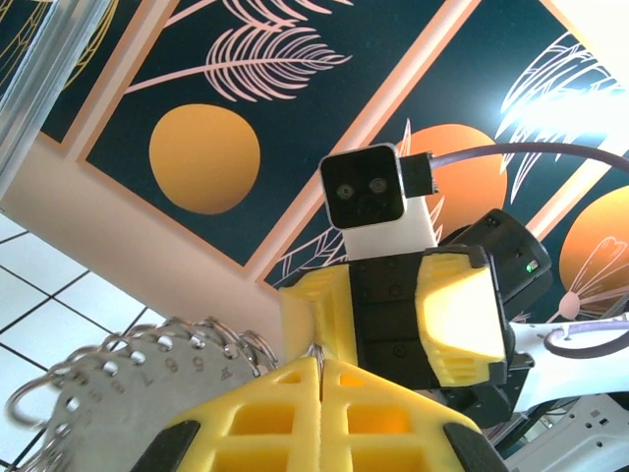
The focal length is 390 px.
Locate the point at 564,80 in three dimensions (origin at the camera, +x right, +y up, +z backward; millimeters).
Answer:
(398, 249, -607)

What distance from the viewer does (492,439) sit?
736mm

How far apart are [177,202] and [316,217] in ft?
0.772

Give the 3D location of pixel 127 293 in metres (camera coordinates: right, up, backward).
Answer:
(-0.293, -0.087, -0.611)

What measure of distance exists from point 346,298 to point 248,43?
20.72 inches

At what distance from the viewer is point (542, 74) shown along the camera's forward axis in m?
0.604

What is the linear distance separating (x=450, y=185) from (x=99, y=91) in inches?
22.83

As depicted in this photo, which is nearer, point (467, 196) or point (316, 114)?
point (316, 114)

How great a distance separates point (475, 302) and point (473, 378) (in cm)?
3.6

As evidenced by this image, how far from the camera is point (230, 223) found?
0.663m

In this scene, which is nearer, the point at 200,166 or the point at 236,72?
the point at 236,72

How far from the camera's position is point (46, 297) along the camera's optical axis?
0.487 meters

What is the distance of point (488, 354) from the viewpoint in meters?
0.129

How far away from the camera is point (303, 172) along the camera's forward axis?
0.640 meters

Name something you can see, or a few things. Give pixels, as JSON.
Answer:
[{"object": "keyring", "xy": [241, 346]}, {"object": "keys", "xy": [118, 393]}]

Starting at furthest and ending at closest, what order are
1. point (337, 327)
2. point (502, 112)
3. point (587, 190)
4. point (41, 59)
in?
point (587, 190), point (502, 112), point (41, 59), point (337, 327)

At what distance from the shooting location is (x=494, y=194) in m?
0.660

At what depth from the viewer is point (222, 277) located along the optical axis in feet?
2.240
